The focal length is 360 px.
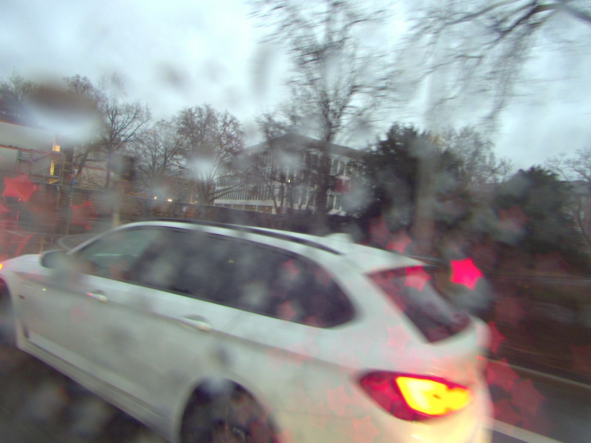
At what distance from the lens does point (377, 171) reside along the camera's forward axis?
2436cm

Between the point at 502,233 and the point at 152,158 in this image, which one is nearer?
the point at 502,233

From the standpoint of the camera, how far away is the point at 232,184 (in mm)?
65647

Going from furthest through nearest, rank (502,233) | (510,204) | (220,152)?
(220,152)
(510,204)
(502,233)

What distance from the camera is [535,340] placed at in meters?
6.21

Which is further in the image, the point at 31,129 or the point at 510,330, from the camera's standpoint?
the point at 31,129

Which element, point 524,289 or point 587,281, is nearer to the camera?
point 524,289

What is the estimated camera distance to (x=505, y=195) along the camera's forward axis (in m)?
37.0

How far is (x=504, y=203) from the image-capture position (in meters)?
37.7

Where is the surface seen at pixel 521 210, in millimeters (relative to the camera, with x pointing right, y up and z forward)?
(21707, 953, 35155)

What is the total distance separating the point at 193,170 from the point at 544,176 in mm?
34207

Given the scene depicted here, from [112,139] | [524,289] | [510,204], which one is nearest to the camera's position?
[524,289]

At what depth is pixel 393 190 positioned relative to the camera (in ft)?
78.7

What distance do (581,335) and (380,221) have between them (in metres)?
18.8

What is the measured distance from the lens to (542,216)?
33844 mm

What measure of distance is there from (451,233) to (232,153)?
4478cm

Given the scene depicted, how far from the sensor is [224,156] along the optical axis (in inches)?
2904

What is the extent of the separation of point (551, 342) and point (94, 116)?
111 feet

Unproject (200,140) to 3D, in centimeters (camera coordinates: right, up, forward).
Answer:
(-1628, 1337, 6262)

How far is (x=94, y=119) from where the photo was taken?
99.9 ft

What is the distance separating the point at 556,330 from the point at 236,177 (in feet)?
193

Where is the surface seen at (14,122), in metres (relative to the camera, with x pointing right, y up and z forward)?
(-33.04, 11.16, 43.19)

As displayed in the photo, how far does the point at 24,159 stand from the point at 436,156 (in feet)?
162
